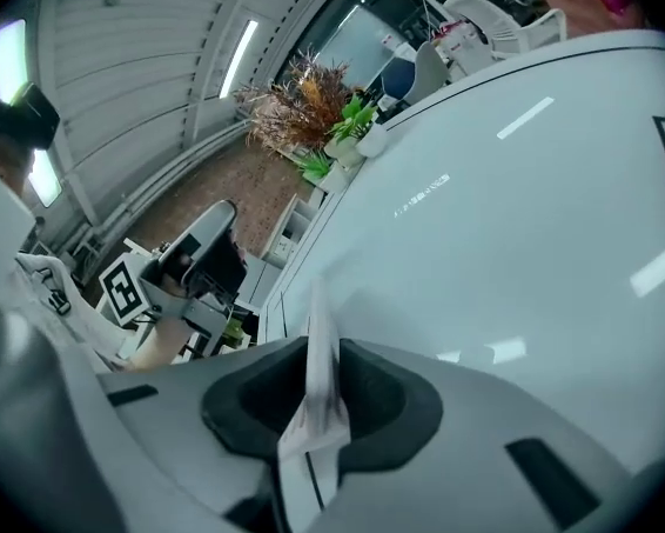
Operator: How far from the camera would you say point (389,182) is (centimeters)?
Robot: about 20.6 cm
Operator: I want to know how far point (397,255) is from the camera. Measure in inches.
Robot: about 5.5 in
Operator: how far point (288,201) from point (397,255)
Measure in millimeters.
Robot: about 3456 mm
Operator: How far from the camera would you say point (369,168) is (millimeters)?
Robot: about 288 mm
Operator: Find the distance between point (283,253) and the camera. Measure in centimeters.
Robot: about 218.5 cm
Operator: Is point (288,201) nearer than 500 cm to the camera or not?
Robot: yes
